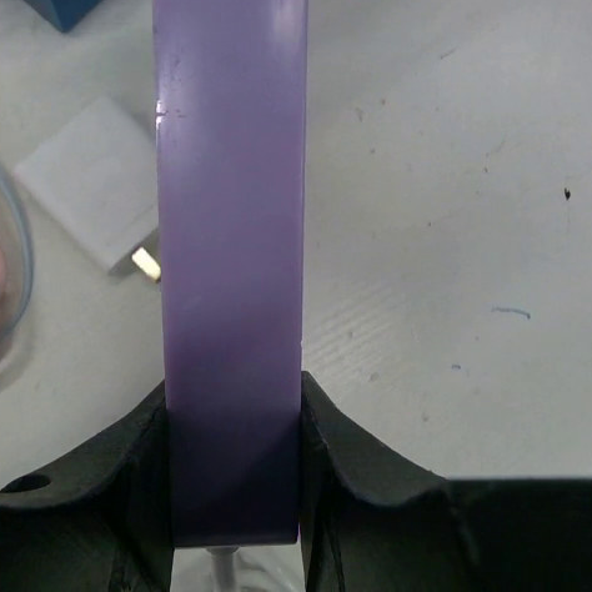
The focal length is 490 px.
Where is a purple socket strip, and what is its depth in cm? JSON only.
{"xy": [229, 48], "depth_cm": 9.5}
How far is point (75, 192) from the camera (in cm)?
19.3
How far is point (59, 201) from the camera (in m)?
0.192
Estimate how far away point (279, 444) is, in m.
0.111
